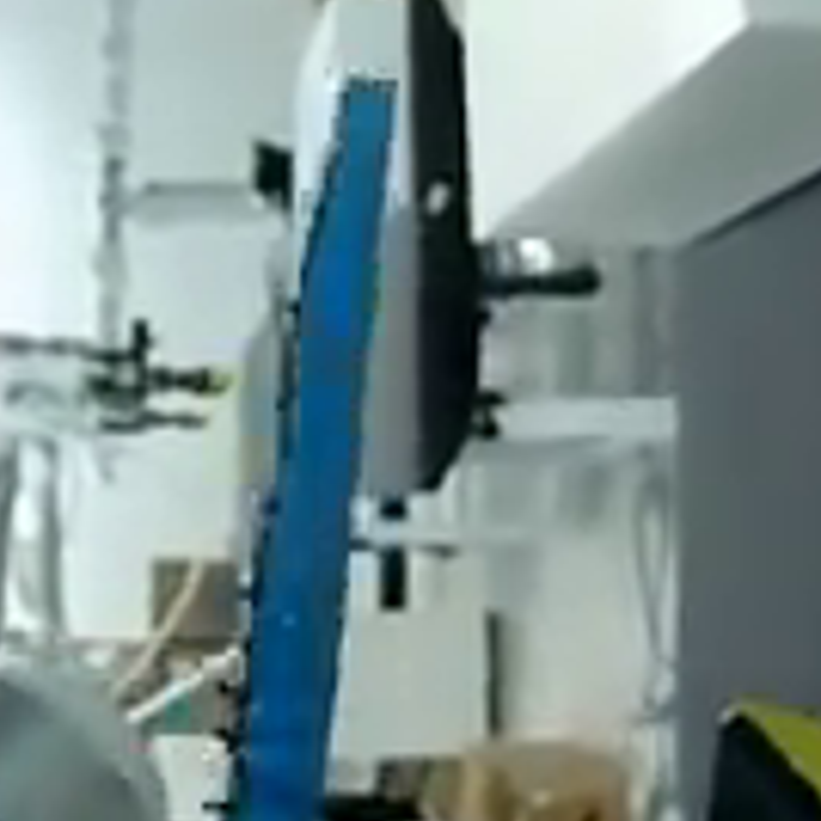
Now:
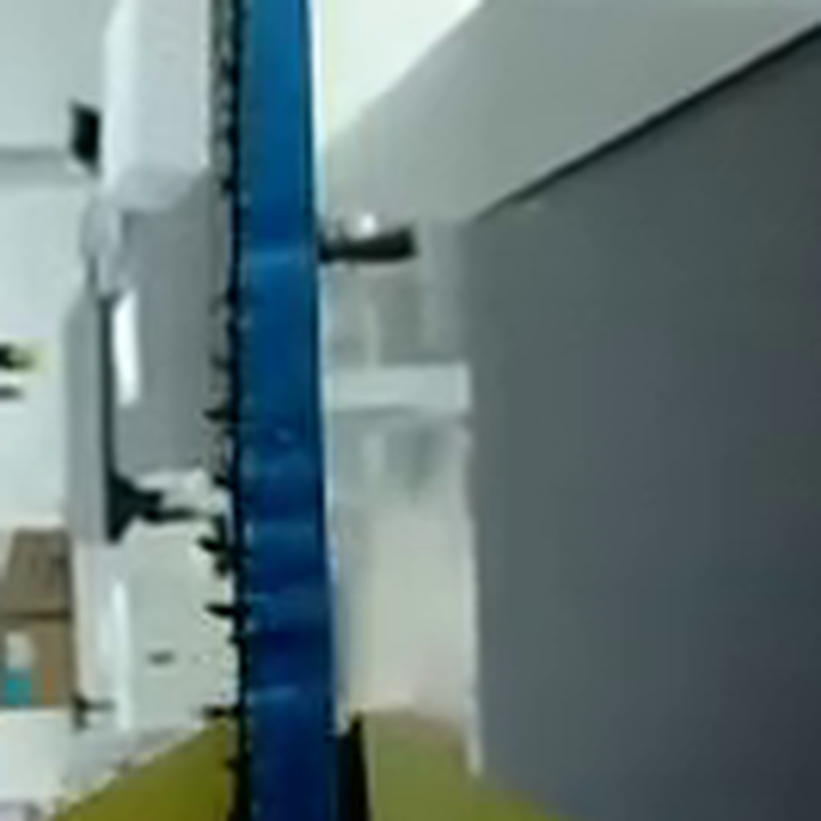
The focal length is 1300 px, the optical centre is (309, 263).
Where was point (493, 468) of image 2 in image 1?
[706, 482]
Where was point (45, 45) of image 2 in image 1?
[225, 83]
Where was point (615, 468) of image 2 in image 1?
[820, 474]
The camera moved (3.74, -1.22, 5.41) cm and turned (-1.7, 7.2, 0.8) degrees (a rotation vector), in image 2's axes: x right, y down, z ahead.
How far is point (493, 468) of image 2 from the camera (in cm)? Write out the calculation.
Same point in image 1: (706, 482)
Lens distortion: too large to triangulate
Estimated depth ≈ 76.7 cm
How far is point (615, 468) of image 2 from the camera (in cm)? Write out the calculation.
Same point in image 1: (820, 474)
Lens distortion: too large to triangulate
Estimated depth ≈ 61.9 cm
